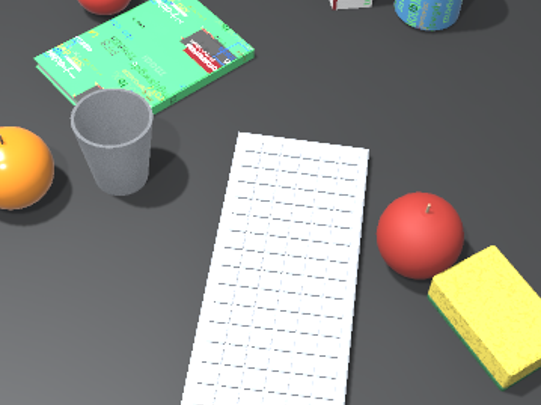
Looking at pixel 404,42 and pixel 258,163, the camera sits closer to pixel 258,163.
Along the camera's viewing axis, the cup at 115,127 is 33.6 inches out.
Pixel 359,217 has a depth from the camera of 32.7 inches.
